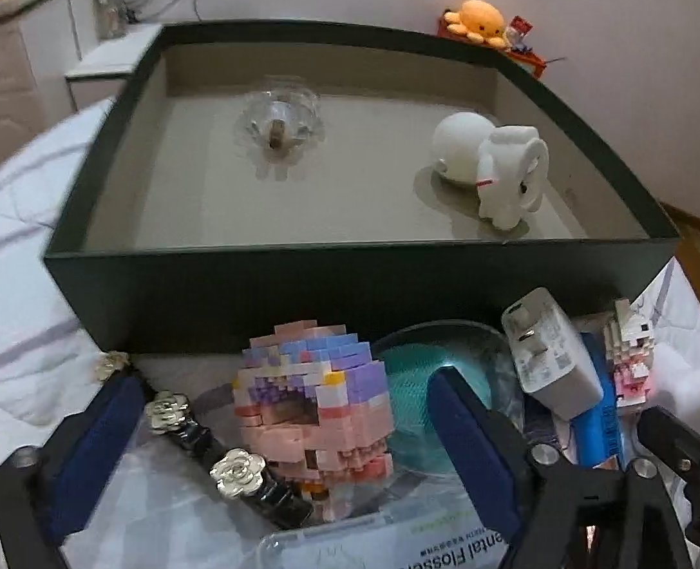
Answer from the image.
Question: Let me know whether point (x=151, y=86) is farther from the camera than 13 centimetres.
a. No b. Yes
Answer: b. Yes

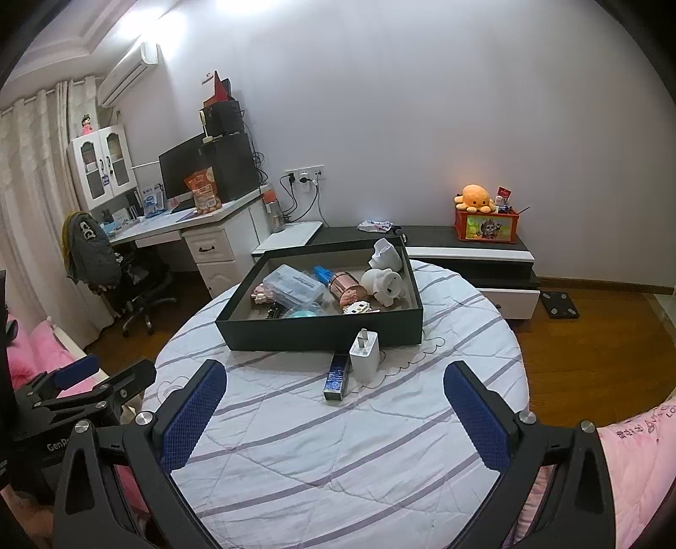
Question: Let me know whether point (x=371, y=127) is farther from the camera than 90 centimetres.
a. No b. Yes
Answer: b. Yes

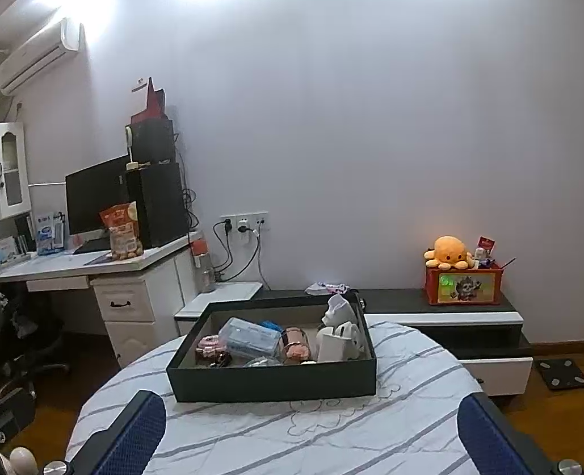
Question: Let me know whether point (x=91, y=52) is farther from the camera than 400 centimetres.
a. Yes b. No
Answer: b. No

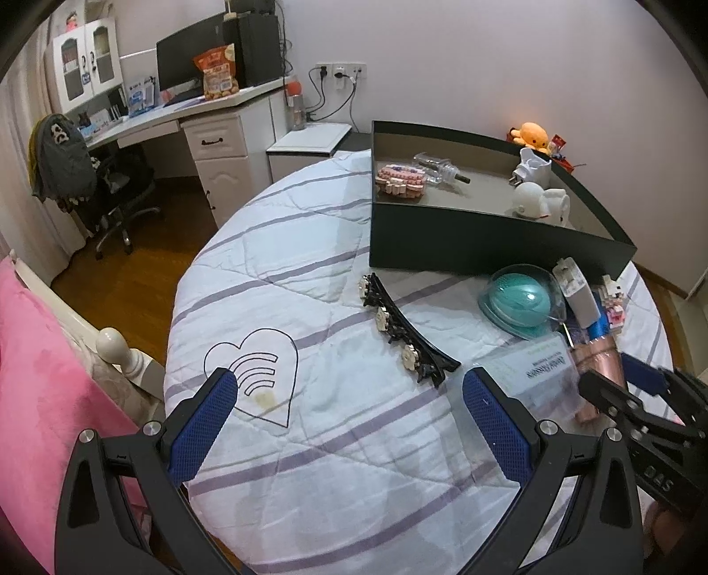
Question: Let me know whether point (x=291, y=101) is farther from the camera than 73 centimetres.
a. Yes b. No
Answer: a. Yes

